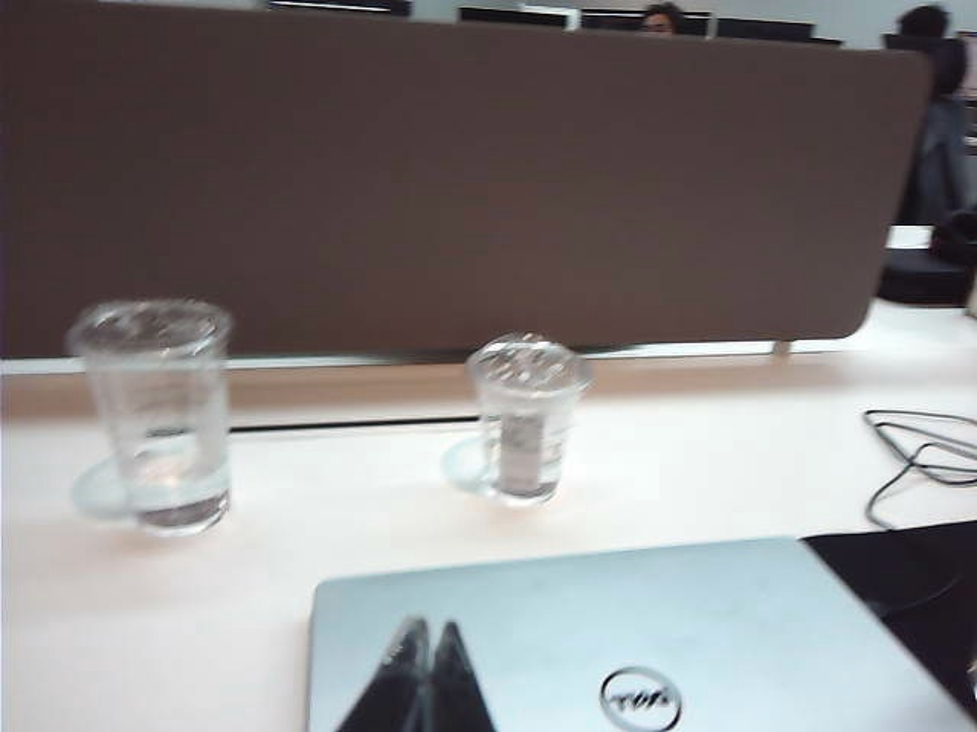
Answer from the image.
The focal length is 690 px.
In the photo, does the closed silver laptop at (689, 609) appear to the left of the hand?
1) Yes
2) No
2)
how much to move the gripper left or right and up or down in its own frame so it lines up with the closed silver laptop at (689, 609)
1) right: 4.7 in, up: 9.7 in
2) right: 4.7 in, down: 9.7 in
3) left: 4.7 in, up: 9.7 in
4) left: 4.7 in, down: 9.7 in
2)
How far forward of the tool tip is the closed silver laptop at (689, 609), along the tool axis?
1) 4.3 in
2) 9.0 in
2)
